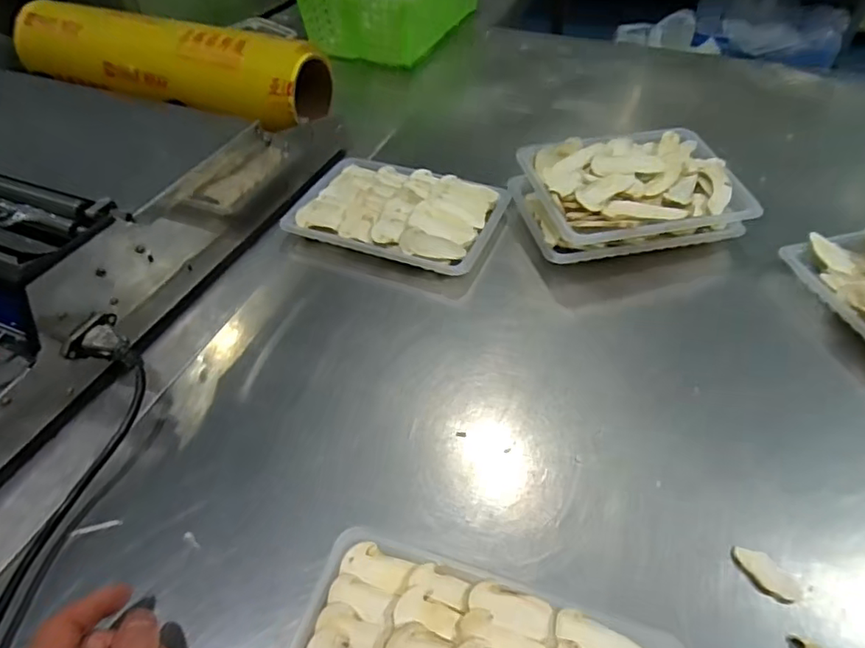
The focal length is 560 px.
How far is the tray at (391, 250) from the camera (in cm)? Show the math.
Endpoints: (302, 196), (492, 236)
True size ≈ 20.4 cm
Size in the image = √((492 − 302)² + (236 − 196)²) = 194 px
Distance from the camera = focal length × true size / size in the image = 560 × 20.4 / 194 = 58.9 cm
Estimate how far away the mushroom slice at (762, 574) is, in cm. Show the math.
Endpoints: (732, 547), (799, 601)
True size ≈ 5.4 cm
Size in the image = √((799 − 732)² + (601 − 547)²) = 86 px
Distance from the camera = focal length × true size / size in the image = 560 × 5.4 / 86 = 35.2 cm
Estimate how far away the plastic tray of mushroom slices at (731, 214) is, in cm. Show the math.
Endpoints: (516, 153), (762, 213)
True size ≈ 25.3 cm
Size in the image = √((762 − 516)² + (213 − 153)²) = 253 px
Distance from the camera = focal length × true size / size in the image = 560 × 25.3 / 253 = 56.0 cm
